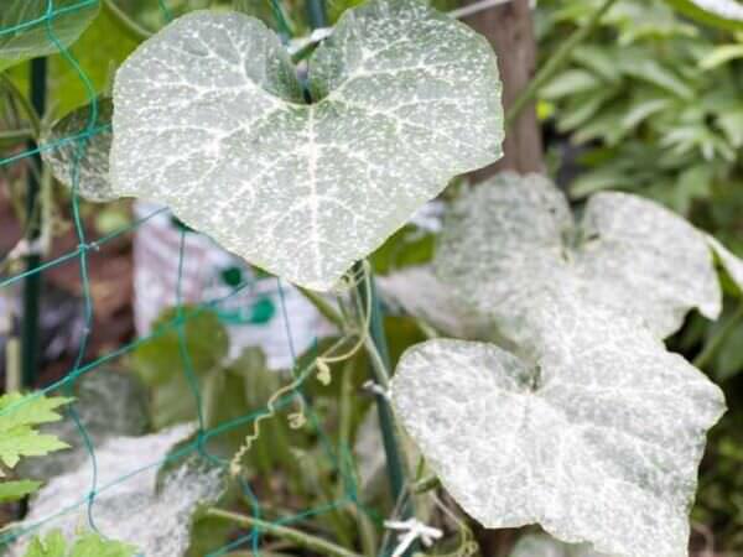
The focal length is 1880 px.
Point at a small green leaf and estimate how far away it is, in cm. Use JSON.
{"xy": [82, 150], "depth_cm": 126.5}
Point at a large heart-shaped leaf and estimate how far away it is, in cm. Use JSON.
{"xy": [573, 255], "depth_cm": 145.8}
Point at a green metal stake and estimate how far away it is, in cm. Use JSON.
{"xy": [34, 237], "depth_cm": 158.3}
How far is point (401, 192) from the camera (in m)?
1.113
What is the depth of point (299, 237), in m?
1.094
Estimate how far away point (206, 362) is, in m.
1.652
